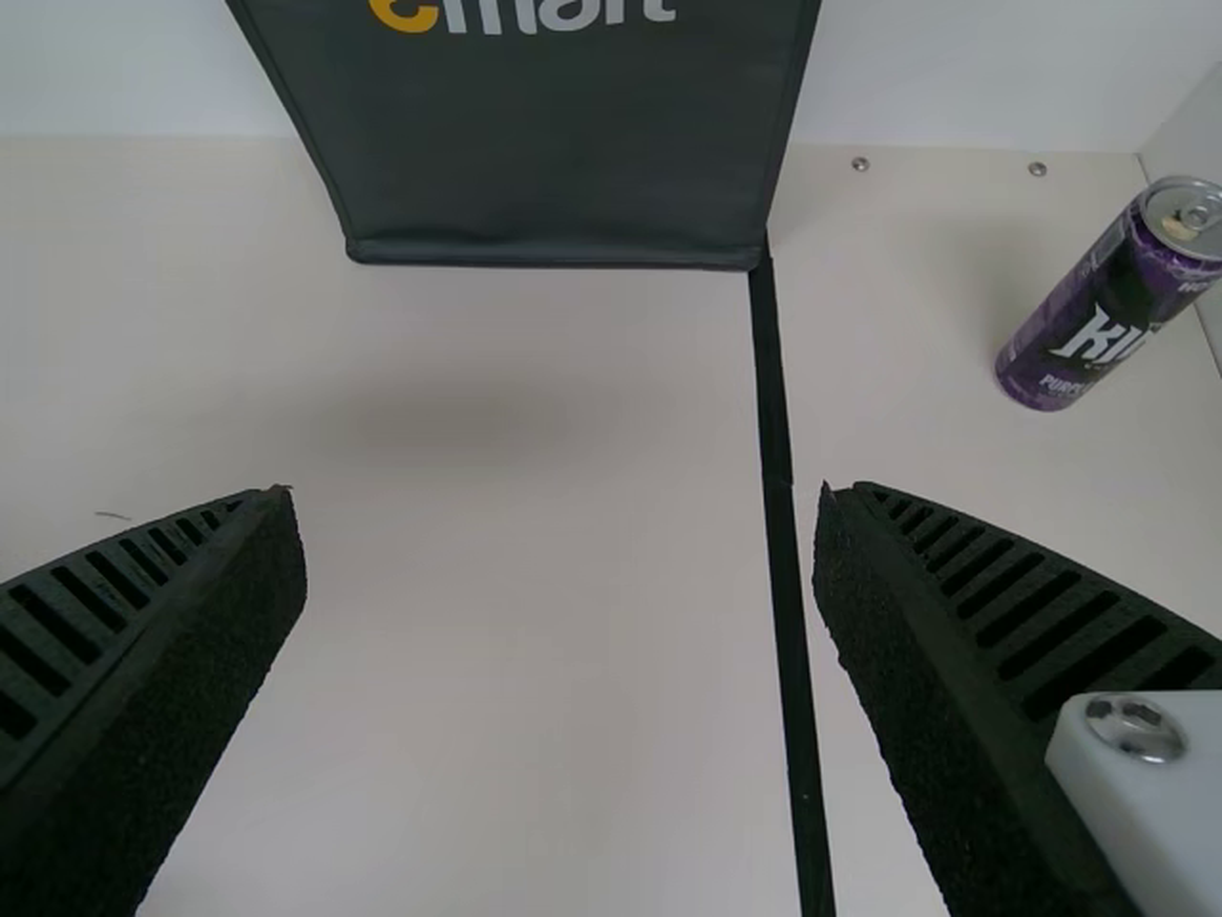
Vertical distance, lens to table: 17.0 inches
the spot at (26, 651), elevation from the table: 13.9 inches
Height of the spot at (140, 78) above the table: 2.0 inches
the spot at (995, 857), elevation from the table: 14.1 inches
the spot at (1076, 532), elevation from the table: 0.0 inches
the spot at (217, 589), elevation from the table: 13.5 inches
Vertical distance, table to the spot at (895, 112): 1.2 inches
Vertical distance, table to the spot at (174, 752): 13.6 inches
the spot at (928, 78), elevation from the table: 2.4 inches
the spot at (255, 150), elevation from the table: 0.0 inches
